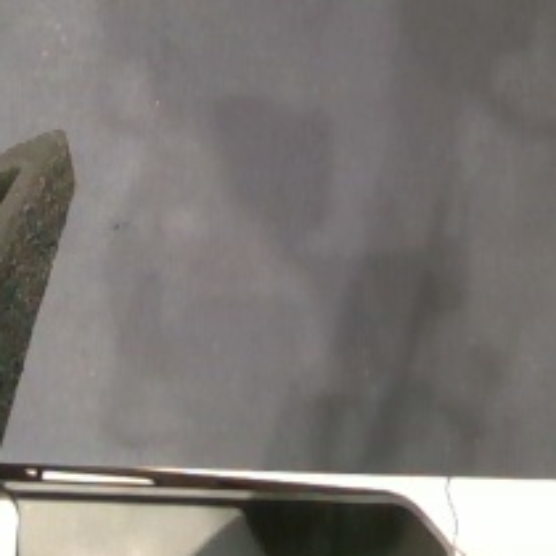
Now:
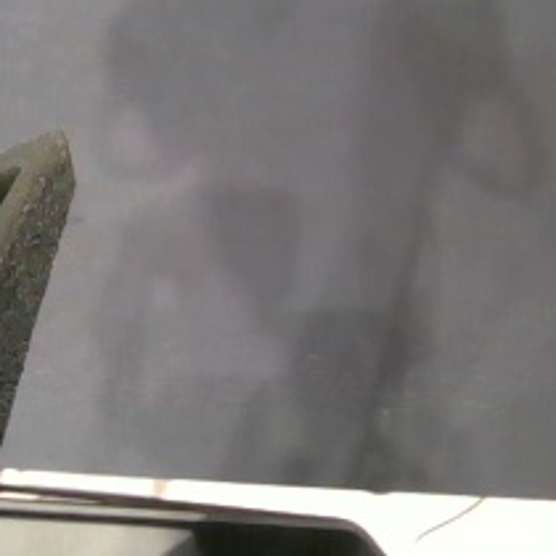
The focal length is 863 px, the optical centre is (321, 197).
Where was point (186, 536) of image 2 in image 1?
[236, 514]
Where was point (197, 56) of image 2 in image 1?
[239, 58]
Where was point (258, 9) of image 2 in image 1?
[303, 6]
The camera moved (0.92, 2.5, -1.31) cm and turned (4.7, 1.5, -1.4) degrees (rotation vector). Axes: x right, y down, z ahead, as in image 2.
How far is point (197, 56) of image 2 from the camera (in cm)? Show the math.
Match in image 1: (239, 58)
Lens distortion: small
Corrected for the turn = (239, 58) rotated by (-4.7, -1.5, 1.4) degrees = (220, 127)
Parallax in y = 127 - 56 = 71 px
Pixels from centre = 127 - 197 = -70 px
Depth = (focal length * move down - pixels from centre * move ahead) / parallax = (863 * 2.5 - (-70) * (-1.31)) / 71 = (2157.5 - 91.7) / 71 = 2065.8 / 71 = 29.1 cm
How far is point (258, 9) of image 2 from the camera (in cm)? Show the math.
Match in image 1: (303, 6)
Lens distortion: small
Corrected for the turn = (303, 6) rotated by (-4.7, -1.5, 1.4) degrees = (285, 78)
Parallax in y = 78 - 9 = 69 px
Pixels from centre = 78 - 197 = -119 px
Depth = (focal length * move down - pixels from centre * move ahead) / parallax = (863 * 2.5 - (-119) * (-1.31)) / 69 = (2157.5 - 155.89) / 69 = 2001.61 / 69 = 29.0 cm
